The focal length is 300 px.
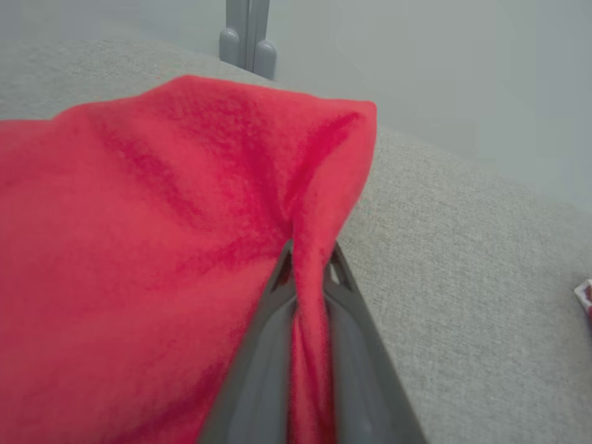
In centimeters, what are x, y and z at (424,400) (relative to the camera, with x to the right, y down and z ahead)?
(5.5, 7.7, 12.9)

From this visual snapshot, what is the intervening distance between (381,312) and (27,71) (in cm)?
26.4

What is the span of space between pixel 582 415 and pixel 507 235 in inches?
4.21

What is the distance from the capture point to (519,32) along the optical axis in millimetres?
413

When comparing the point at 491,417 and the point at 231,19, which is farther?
the point at 231,19

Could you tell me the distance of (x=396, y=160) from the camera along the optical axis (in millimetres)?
230

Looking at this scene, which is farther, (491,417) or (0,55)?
(0,55)

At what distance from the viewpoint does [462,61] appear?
465 millimetres

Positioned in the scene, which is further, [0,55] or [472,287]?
[0,55]

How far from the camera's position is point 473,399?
13.4 centimetres

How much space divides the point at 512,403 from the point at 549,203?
0.185 meters

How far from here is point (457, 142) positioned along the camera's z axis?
56.1 centimetres

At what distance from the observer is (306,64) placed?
55.0 centimetres

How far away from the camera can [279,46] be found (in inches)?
21.40

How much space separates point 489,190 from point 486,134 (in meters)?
0.376

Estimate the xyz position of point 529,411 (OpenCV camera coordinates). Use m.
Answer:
(0.109, 0.088, 0.137)

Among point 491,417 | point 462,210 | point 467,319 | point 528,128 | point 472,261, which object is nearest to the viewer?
point 491,417

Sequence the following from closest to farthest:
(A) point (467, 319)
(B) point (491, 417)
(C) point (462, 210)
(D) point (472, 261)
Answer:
(B) point (491, 417), (A) point (467, 319), (D) point (472, 261), (C) point (462, 210)

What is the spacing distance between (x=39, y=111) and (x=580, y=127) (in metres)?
0.688

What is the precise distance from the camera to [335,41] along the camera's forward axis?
504 millimetres

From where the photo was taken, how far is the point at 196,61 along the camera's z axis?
10.02 inches

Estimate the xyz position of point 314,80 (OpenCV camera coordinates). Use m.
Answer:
(0.034, -0.265, 0.566)

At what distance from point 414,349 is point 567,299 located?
12.2 cm
